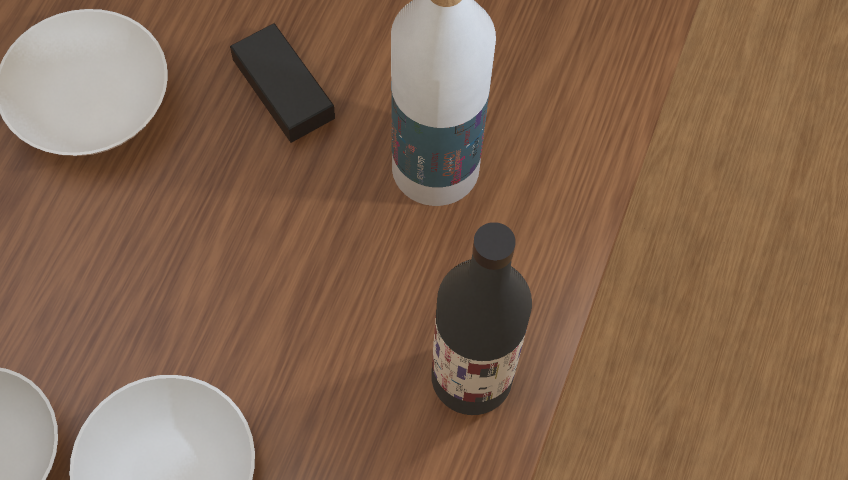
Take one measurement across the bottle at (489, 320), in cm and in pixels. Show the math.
Real span ≈ 7.3 cm
Endpoints: (436, 306), (525, 330)
Apparent span = √((525 - 436)² + (330 - 306)²) = 92 px
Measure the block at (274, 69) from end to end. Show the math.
Real span ≈ 12.1 cm
Endpoints: (250, 35), (315, 129)
Apparent span = √((315 - 250)² + (129 - 35)²) = 114 px
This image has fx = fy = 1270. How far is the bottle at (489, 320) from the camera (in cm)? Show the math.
Depth = focal length × real span / apparent span = 1270 × 7.3 / 92 = 100.8 cm
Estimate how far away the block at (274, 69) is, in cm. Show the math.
Depth = focal length × real span / apparent span = 1270 × 12.1 / 114 = 134.8 cm
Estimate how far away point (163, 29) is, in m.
1.335
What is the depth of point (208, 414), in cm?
114.2
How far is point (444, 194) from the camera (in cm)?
123.4
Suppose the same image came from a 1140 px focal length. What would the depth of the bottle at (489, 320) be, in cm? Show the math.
Depth = focal length × real span / apparent span = 1140 × 7.3 / 92 = 90.5 cm
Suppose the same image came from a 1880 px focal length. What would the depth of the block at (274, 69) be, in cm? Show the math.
Depth = focal length × real span / apparent span = 1880 × 12.1 / 114 = 199.5 cm
